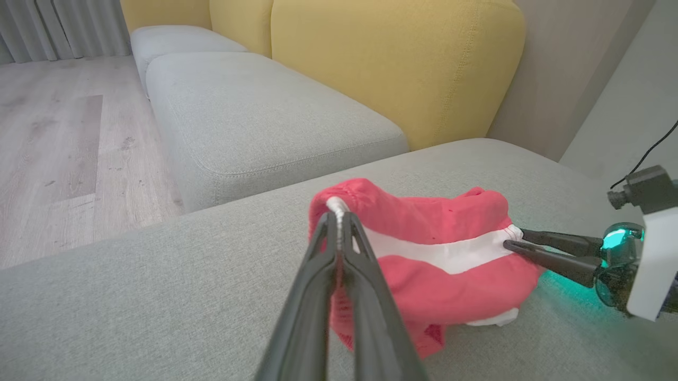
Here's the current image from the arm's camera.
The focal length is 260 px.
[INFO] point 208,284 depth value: 24.2 cm
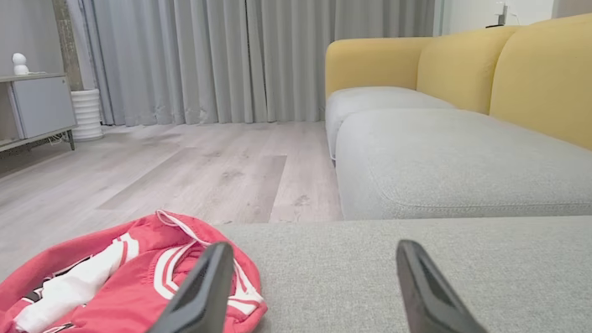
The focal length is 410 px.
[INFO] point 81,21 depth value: 385.5 cm
